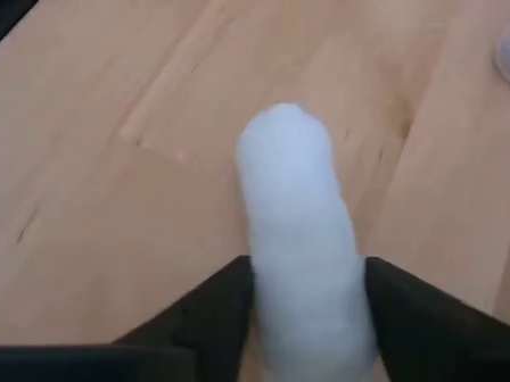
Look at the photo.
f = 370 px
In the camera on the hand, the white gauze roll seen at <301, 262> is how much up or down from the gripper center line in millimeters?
8 millimeters up
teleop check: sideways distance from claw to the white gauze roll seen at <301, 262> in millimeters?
5 millimeters left
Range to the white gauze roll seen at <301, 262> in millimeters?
approximately 97 millimeters
